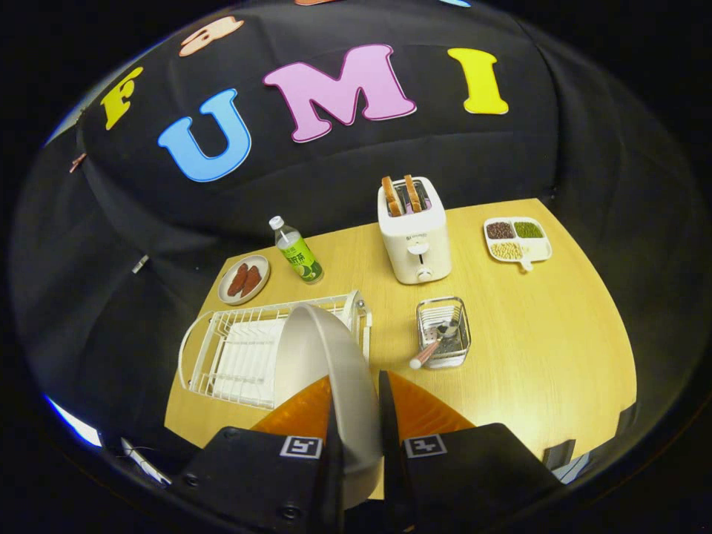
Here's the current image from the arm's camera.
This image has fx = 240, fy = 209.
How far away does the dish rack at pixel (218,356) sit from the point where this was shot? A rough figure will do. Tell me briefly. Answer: Roughly 20 inches.
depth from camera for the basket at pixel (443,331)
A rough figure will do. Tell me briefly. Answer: It's roughly 15 inches from the lens.
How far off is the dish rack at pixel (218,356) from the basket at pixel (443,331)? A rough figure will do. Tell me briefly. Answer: Approximately 21 inches.
